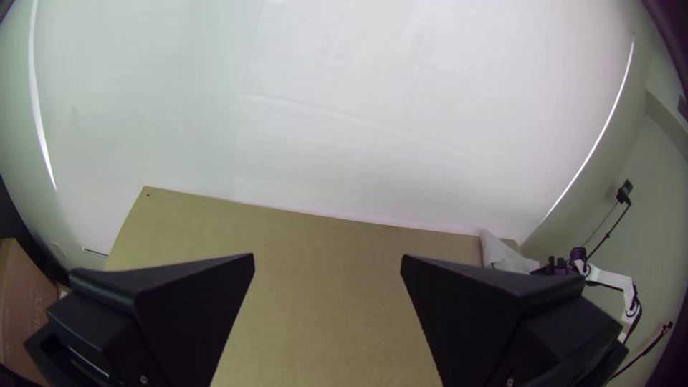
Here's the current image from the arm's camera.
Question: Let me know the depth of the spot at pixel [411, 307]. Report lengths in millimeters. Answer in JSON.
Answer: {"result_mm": 438}

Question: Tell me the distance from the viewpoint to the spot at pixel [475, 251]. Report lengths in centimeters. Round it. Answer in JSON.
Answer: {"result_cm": 64}

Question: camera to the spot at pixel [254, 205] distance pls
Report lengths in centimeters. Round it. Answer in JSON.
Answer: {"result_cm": 52}

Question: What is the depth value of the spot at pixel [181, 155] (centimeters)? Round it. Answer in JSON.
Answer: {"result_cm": 42}

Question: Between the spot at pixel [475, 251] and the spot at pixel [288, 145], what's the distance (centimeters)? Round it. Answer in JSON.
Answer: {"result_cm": 61}

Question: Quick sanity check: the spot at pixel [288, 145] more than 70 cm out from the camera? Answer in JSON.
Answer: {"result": false}

